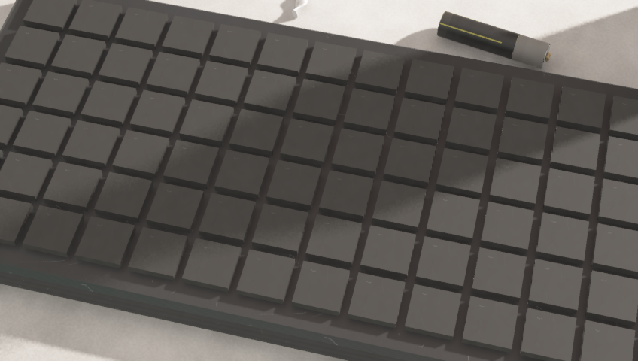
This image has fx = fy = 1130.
Verify: pixel (453, 33) has smaller depth from the camera than pixel (419, 244). Format: JSON
Answer: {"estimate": false}
Compute the depth of the battery at (493, 40) in camera coordinates. Report lengths in inches. Roughly is fine. Format: JSON
Answer: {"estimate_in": 18}
how far is pixel (344, 174) from the battery at (493, 40) in real life
Report lengths in inches. Roughly is fine. Format: JSON
Answer: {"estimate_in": 4}
Checking: how far is pixel (281, 197) from my camera right now (inches)? Roughly is fine. Format: JSON
Answer: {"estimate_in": 16}
